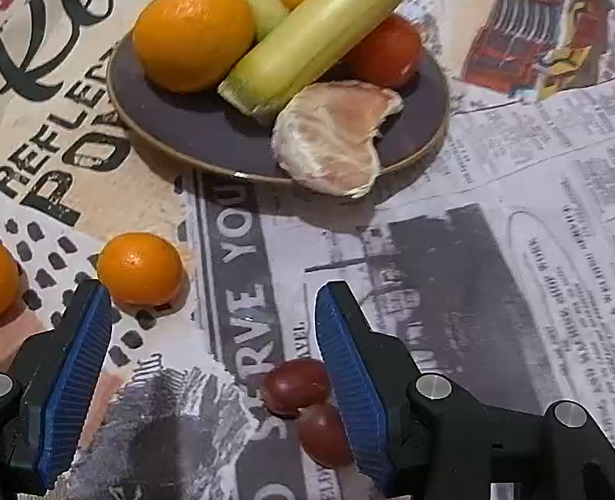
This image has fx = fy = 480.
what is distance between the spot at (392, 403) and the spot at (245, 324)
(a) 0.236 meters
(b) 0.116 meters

(b) 0.116 meters

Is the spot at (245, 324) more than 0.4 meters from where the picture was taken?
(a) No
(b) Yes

(a) No

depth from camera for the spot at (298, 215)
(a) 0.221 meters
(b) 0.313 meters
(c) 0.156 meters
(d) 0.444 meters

(a) 0.221 meters

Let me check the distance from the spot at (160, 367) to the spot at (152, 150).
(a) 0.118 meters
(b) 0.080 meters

(a) 0.118 meters

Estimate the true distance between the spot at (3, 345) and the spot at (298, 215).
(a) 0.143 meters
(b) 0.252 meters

(a) 0.143 meters

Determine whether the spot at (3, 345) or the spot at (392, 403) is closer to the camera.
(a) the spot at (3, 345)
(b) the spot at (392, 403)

(b) the spot at (392, 403)

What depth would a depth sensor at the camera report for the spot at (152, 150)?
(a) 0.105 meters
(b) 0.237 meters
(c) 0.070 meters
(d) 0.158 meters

(b) 0.237 meters

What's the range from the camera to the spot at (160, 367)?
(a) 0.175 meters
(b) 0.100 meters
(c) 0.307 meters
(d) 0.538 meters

(a) 0.175 meters

